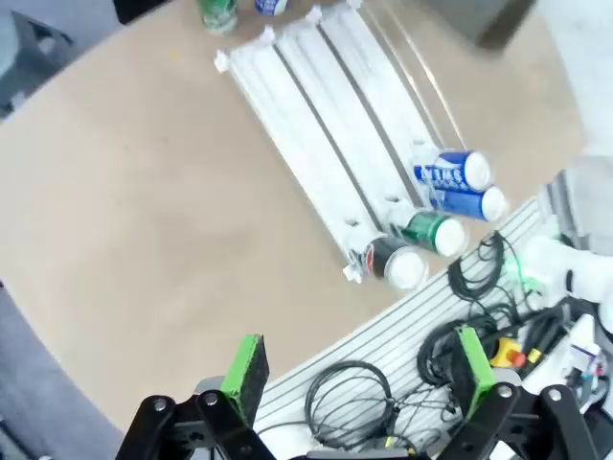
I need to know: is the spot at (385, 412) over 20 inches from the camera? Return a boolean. True
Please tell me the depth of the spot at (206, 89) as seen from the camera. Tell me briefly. Depth: 17.4 inches.
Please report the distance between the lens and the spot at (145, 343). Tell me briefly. Roughly 19.0 inches.
